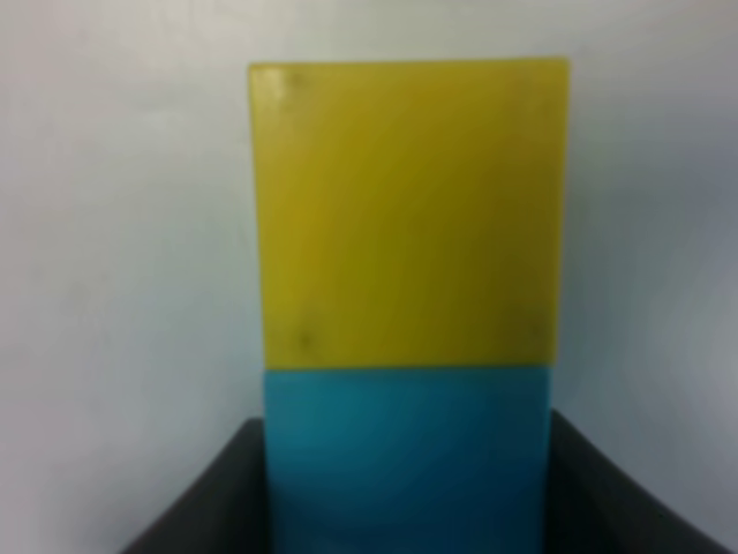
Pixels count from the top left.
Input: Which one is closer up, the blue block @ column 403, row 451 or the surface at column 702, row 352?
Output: The blue block @ column 403, row 451
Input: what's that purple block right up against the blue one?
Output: it's yellow, not purple
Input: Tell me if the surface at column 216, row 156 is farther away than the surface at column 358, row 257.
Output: Yes
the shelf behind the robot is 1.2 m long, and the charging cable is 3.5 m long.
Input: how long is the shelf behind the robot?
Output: the shelf behind the robot is 1.2 m long.
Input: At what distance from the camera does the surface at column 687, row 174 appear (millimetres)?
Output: 123mm
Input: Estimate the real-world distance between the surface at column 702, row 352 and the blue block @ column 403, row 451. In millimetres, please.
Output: 64mm
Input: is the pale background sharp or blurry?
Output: blurry
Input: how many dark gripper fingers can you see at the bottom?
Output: two fingers
